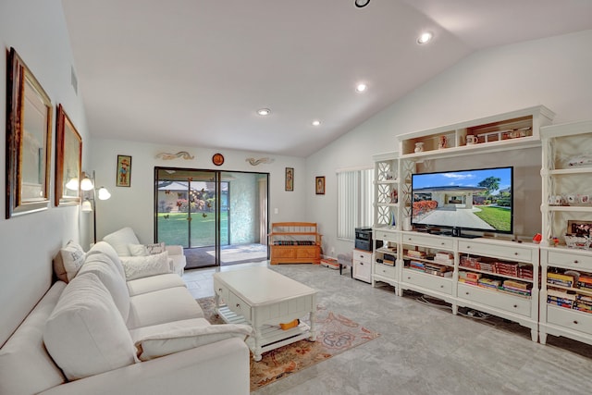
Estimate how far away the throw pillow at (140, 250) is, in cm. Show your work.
Opposite edges: (128, 249), (148, 249)
Physical size ≈ 27.1 cm
Size in the image = 148 - 128 = 20 px
Focal length ≈ 290 px
Depth = focal length * physical size / size in the image = 290 * 27.1 / 20 = 392.9 cm
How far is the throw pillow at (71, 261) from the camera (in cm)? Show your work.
Opposite edges: (80, 245), (57, 278)
Physical size ≈ 27.6 cm
Size in the image = sqrt((80 - 57)^2 + (278 - 245)^2) = 40 px
Depth = focal length * physical size / size in the image = 290 * 27.6 / 40 = 200.1 cm
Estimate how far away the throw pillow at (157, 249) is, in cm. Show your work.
Opposite edges: (146, 250), (165, 247)
Physical size ≈ 28.6 cm
Size in the image = sqrt((165 - 146)^2 + (250 - 247)^2) = 19 px
Depth = focal length * physical size / size in the image = 290 * 28.6 / 19 = 436.5 cm
